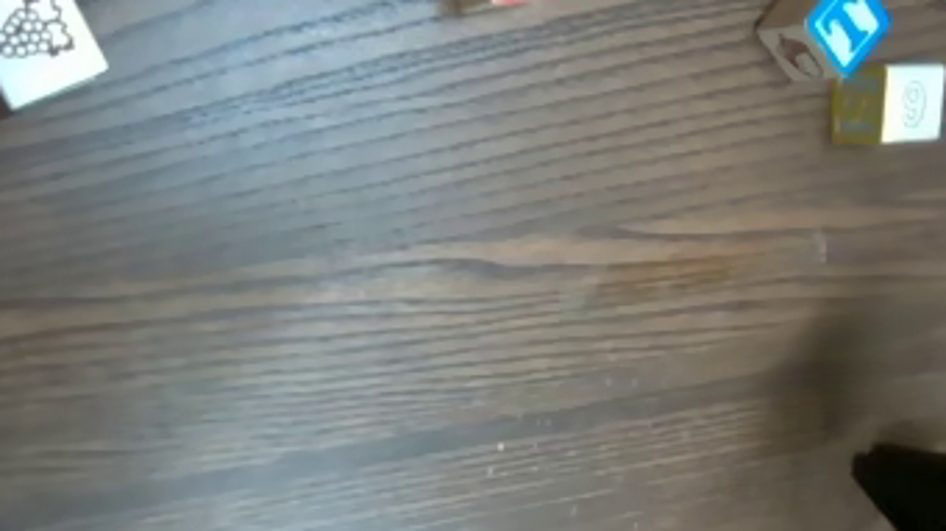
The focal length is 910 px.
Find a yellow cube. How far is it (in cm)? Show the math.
Pixel: (888, 104)
Endpoints: (833, 104), (941, 104)
Size in pixels = 941 - 833 = 108 px
Physical size: about 4.2 cm
Distance = focal length * physical size / size in pixels = 910 * 4.2 / 108 = 35.4 cm
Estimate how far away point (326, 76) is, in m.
0.31
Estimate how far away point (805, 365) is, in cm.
41.8
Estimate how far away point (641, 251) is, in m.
0.37
